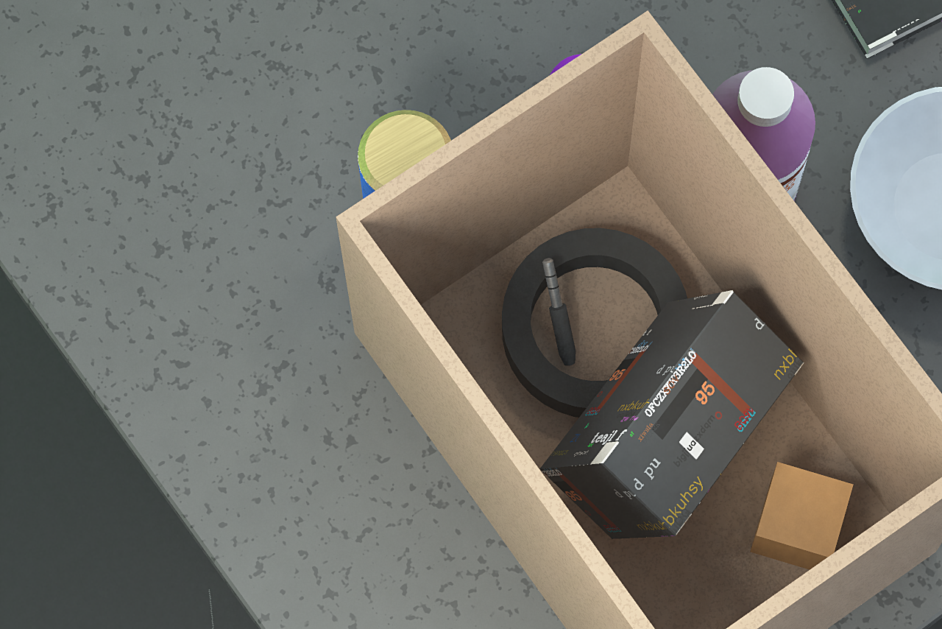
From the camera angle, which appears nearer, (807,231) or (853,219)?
(807,231)

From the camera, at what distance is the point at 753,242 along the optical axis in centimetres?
171.4

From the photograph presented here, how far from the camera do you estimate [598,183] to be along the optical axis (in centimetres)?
185.6

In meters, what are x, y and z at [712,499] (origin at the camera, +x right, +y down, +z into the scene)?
(0.139, 0.106, 1.807)

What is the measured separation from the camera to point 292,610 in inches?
70.61

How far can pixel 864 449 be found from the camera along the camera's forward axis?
1.768 metres

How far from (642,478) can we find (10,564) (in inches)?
36.28

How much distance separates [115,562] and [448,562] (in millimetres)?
728

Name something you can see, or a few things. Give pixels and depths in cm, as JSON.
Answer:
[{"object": "plug", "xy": [559, 316], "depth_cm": 181.1}]

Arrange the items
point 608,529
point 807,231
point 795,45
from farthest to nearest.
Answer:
point 795,45
point 608,529
point 807,231

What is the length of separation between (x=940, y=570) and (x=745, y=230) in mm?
241

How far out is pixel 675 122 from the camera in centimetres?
170.9

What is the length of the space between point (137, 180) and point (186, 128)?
1.71 inches

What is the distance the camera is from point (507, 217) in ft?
5.895

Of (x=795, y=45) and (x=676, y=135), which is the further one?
(x=795, y=45)

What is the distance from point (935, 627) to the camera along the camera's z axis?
2.455 metres

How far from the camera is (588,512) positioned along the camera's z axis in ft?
5.726

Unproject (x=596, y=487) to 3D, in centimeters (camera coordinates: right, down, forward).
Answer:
(6.8, 9.4, 170.7)
